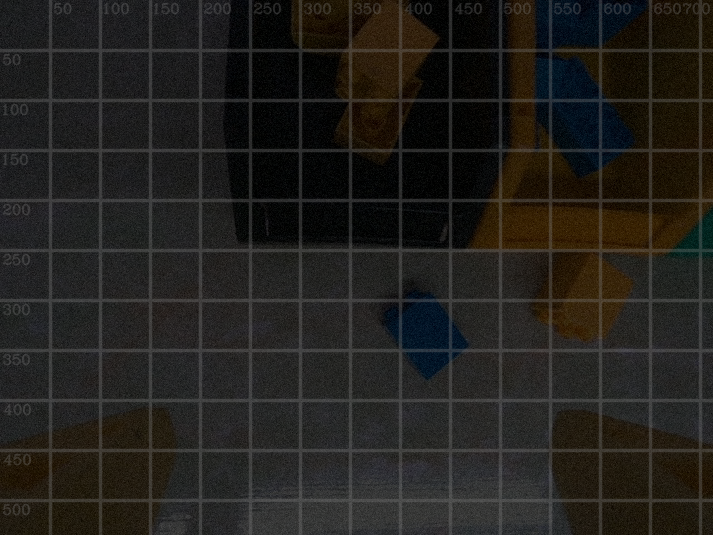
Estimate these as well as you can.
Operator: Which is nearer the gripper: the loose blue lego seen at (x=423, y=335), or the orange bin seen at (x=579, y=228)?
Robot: loose blue lego
